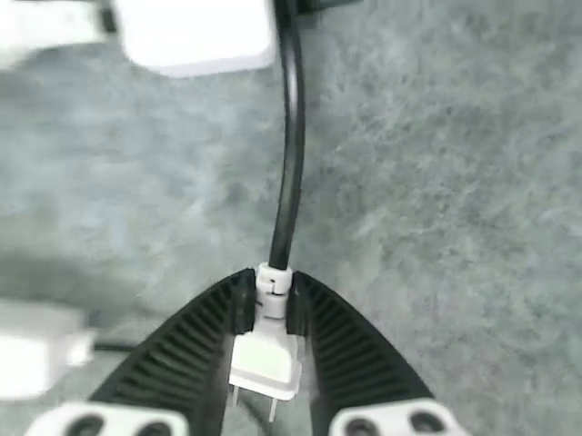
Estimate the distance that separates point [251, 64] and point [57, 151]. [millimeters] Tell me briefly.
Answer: The straight-line distance between point [251, 64] and point [57, 151] is 66 millimeters.
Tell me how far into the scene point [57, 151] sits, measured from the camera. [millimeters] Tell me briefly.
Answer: Seen from the camera, point [57, 151] lies at a depth of 119 millimeters.
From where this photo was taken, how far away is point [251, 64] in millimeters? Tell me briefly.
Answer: Point [251, 64] appears at a camera distance of 95 millimeters.
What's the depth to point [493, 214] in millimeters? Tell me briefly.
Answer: Relative to the camera, point [493, 214] sits at a depth of 126 millimeters.
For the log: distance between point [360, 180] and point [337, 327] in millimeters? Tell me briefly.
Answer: Point [337, 327] lies at a distance from point [360, 180] of about 45 millimeters.
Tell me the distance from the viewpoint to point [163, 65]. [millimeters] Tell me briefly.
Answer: From the viewpoint of this photo, point [163, 65] is 90 millimeters away.
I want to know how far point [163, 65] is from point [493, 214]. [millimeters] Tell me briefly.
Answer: The distance separating point [163, 65] and point [493, 214] is roughly 102 millimeters.
